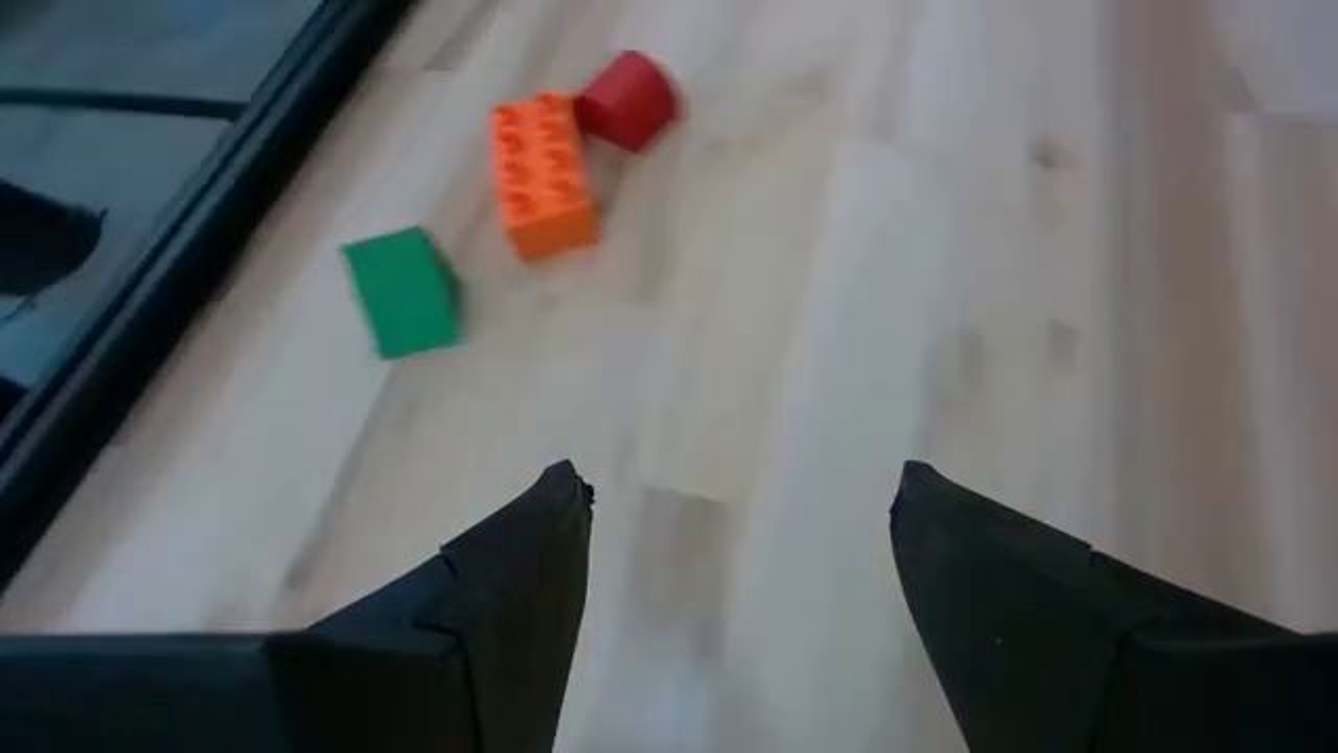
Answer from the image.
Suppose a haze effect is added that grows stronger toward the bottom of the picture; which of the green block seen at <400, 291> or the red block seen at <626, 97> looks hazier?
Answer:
The green block.
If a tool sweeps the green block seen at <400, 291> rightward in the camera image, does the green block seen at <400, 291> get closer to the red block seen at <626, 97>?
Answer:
Yes.
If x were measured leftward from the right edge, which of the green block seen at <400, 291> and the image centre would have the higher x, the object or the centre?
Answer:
The object.
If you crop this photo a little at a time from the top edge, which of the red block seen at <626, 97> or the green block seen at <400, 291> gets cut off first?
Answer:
The red block.
